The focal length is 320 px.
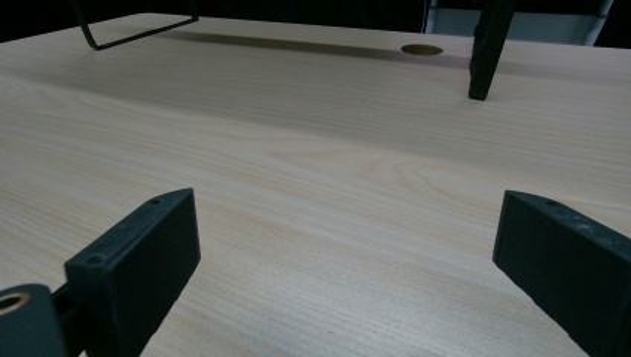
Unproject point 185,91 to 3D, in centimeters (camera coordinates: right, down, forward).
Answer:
(-15.7, -10.5, 39.0)

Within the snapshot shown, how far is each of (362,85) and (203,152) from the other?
0.727ft

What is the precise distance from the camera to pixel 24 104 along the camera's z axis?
36.2cm

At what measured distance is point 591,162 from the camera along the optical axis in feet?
0.840

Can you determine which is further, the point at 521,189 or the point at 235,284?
the point at 521,189

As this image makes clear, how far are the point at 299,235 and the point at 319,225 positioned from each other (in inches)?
0.57

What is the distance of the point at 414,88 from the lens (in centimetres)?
39.5

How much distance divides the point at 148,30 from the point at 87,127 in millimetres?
469

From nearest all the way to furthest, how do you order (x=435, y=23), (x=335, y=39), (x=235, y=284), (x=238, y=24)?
(x=235, y=284), (x=335, y=39), (x=238, y=24), (x=435, y=23)

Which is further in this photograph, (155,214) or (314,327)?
(314,327)

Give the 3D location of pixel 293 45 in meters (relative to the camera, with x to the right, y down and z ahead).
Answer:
(-0.037, -0.236, 0.574)

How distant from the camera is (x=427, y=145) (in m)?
0.281

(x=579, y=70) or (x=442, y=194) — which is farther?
(x=579, y=70)

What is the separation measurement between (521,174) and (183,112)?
318mm

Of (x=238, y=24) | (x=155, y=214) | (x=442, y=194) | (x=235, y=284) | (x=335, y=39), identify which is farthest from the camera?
(x=238, y=24)

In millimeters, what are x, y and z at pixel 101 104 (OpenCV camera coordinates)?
(-239, -82, 360)

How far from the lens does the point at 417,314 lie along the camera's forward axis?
15.0cm

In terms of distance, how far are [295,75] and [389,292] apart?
348 millimetres

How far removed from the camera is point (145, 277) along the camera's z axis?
6.6cm

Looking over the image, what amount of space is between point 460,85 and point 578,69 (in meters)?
0.202

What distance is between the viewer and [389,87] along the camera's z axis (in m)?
0.398

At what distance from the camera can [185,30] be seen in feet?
2.286

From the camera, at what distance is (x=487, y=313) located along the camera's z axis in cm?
15.1
